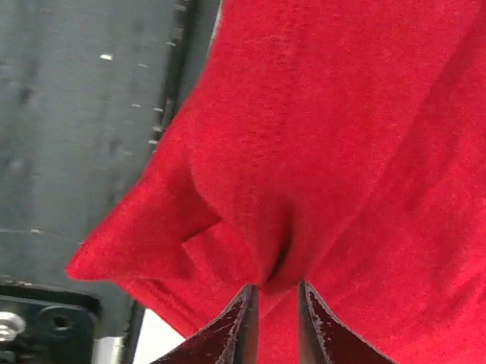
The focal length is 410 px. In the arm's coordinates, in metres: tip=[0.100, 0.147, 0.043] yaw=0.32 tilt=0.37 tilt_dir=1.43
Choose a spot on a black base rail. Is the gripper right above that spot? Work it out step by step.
Black base rail: pixel (60, 110)
Spot straight below the gripper: (269, 259)
Error right in the image ~ -0.070 m
Error up in the image ~ 0.060 m
Image right, in the arm's axes = (cos(yaw), sin(yaw)) = (cos(0.32), sin(0.32)) = (0.949, 0.315)
Image up, in the arm's axes = (-sin(yaw), cos(yaw)) = (-0.315, 0.949)
Move = error right * image right + error up * image up = -0.070 * (0.949, 0.315) + 0.060 * (-0.315, 0.949) = (-0.085, 0.035) m
Target = tip + move = (0.100, 0.147) + (-0.085, 0.035) = (0.015, 0.182) m
Length of the move = sqrt((-0.085)**2 + 0.035**2) = 0.092 m
Lined up (within 0.02 m)? 0.092 >= 0.02, so no
